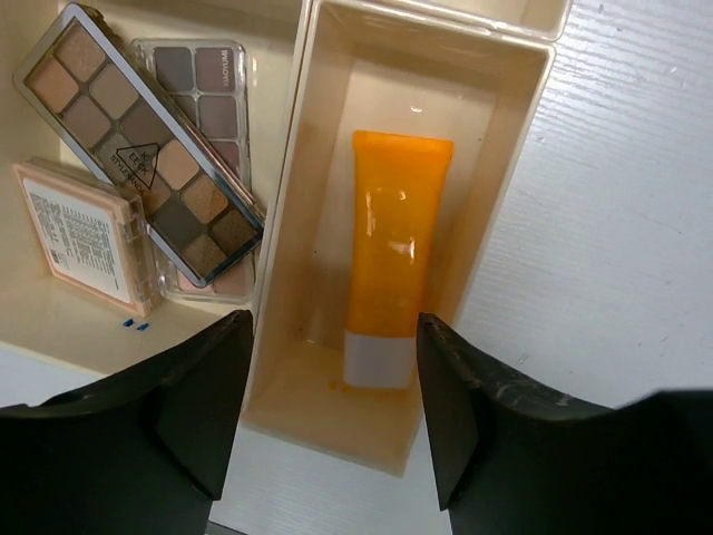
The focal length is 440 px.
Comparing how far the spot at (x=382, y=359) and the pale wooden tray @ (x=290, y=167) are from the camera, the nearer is the pale wooden tray @ (x=290, y=167).
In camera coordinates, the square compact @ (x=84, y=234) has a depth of 21.8cm.
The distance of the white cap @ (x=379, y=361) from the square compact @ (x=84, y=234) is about 16.0cm.
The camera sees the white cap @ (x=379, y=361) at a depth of 20.4cm.
